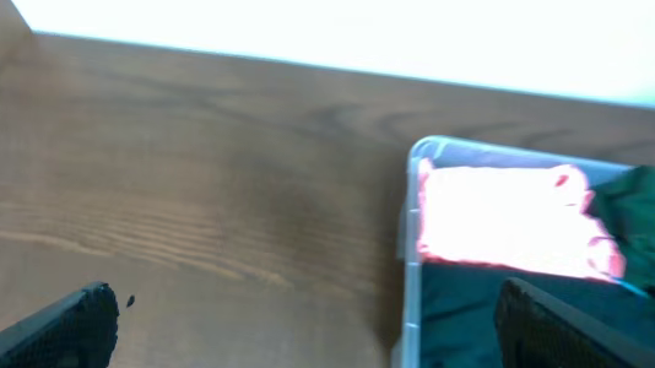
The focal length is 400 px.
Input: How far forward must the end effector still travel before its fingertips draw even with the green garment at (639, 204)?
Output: 254 mm
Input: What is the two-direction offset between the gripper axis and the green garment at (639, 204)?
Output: Right 333 mm; down 134 mm
